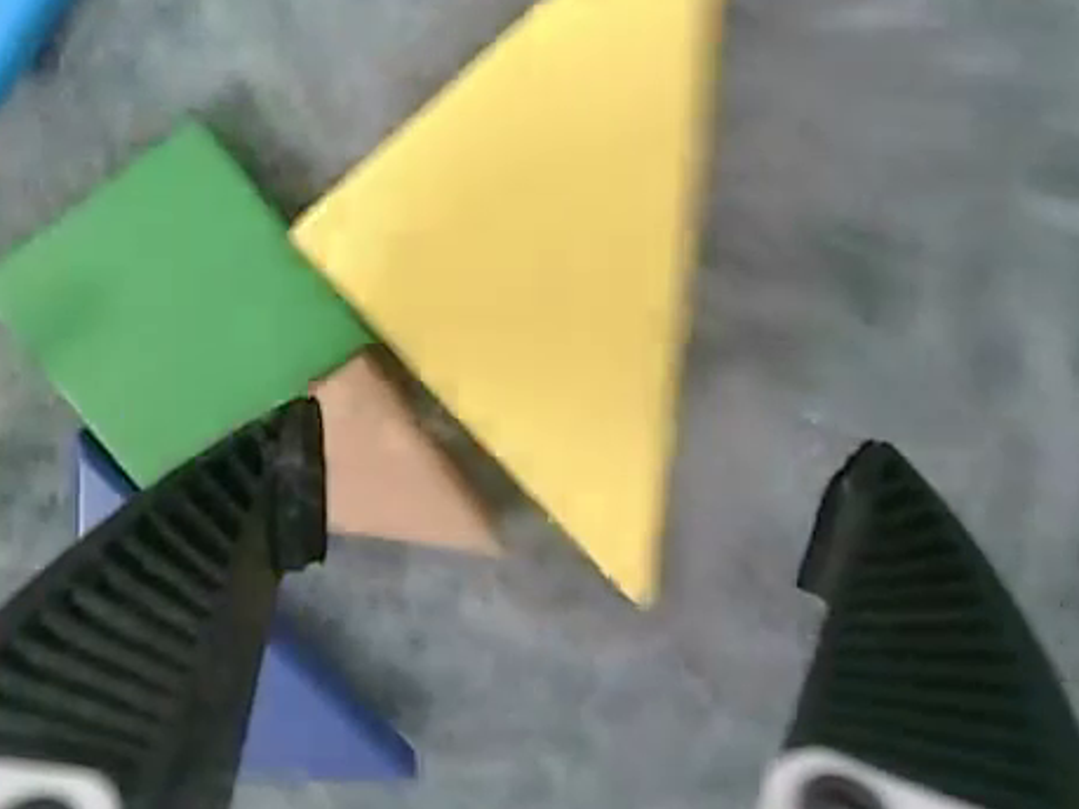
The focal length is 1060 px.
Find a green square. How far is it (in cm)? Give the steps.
Pixel: (168, 295)
Edges: (61, 393), (287, 224)
Size in the image = √((287 − 61)² + (393 − 224)²) = 282 px
Actual size ≈ 3.6 cm
Distance from the camera = focal length × actual size / size in the image = 1060 × 3.6 / 282 = 13.5 cm
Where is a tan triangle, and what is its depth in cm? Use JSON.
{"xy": [398, 473], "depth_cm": 13.8}
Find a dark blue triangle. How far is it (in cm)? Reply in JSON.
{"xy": [299, 718], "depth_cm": 14.7}
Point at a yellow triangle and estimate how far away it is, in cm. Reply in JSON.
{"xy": [558, 245], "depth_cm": 13.0}
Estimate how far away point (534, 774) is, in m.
0.156
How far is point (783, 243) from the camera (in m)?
0.138
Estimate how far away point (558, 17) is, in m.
0.125
